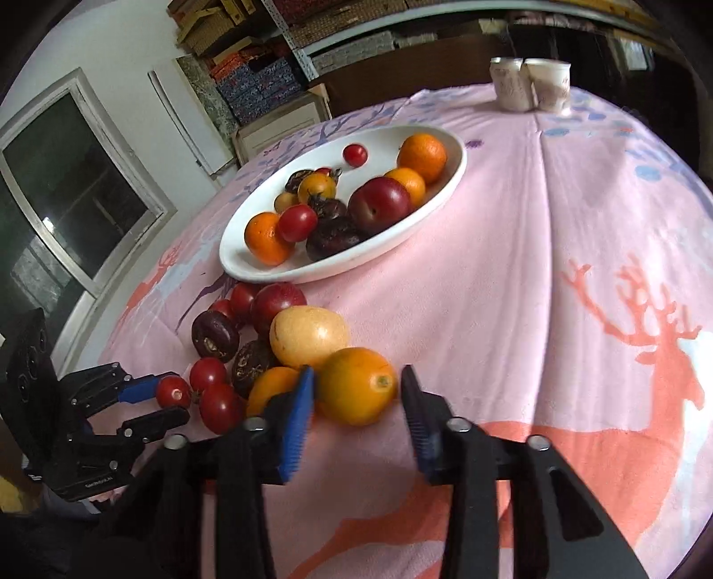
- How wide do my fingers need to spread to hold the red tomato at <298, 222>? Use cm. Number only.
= 3
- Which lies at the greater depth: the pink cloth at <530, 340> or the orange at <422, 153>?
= orange
